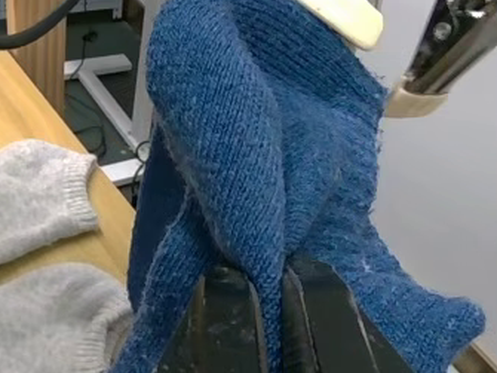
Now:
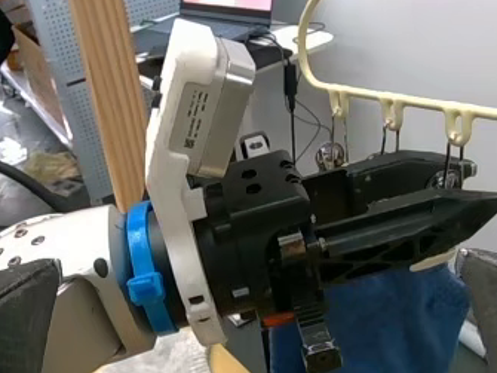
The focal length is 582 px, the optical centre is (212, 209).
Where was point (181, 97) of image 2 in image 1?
out of view
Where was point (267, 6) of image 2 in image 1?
out of view
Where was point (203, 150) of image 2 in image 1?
out of view
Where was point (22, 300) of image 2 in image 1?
on the gripper
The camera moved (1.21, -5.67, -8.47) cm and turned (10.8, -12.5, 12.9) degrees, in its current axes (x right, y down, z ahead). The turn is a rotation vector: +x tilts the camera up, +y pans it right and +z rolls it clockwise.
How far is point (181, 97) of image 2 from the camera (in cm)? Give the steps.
Match in image 1: out of view, so can't triangulate
Estimated depth ≈ 19.0 cm
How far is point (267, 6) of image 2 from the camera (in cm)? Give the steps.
Match in image 1: out of view, so can't triangulate
Estimated depth ≈ 136.3 cm
